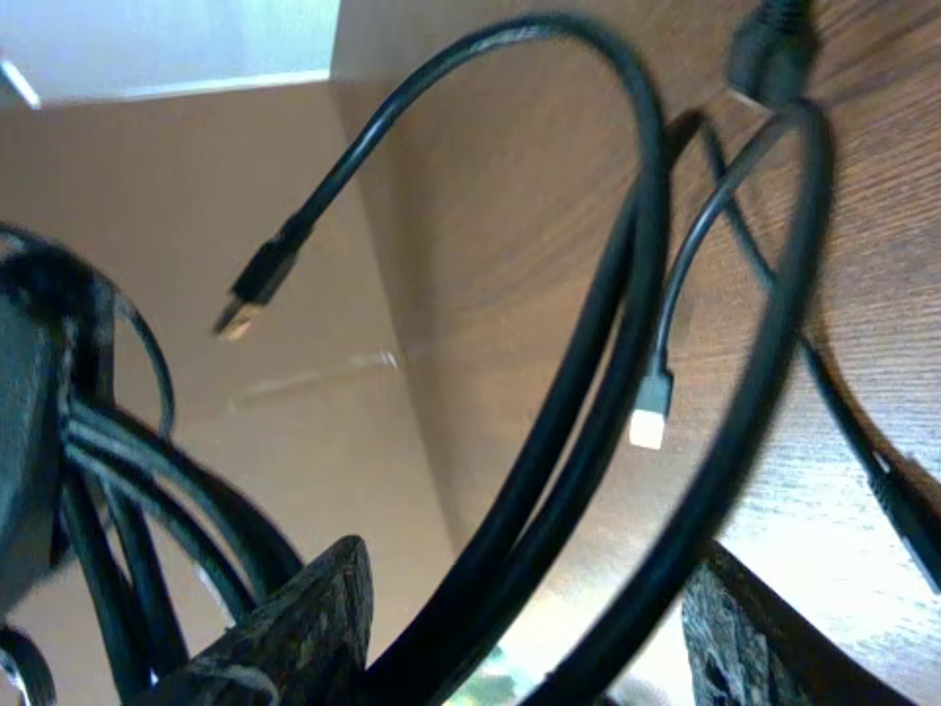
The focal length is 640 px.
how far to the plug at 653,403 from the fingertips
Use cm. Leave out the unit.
24.4
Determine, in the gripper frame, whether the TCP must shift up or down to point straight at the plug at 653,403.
down
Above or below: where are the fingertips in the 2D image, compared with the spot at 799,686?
above
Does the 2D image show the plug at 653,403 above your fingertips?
yes
